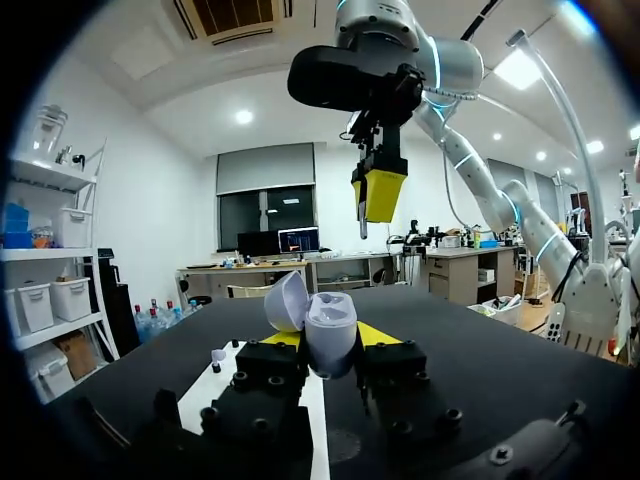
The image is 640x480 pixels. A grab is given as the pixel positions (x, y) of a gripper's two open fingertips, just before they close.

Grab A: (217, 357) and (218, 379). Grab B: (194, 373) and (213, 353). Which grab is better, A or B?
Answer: A

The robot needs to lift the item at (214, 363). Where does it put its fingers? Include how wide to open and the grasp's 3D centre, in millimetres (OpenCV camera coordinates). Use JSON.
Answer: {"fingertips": [[212, 378], [231, 356]], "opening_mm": 60, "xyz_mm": [-139, 160, 215]}

